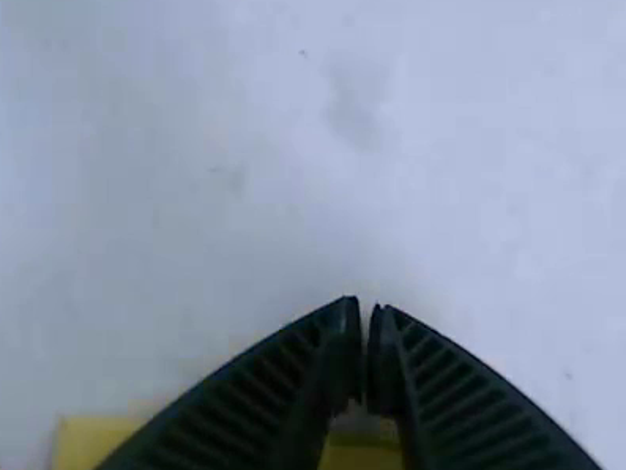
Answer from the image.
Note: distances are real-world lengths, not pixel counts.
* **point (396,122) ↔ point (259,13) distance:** 0.035 m
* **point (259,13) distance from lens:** 0.140 m
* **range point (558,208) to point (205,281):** 0.067 m
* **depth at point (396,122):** 0.135 m
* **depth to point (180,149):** 0.138 m
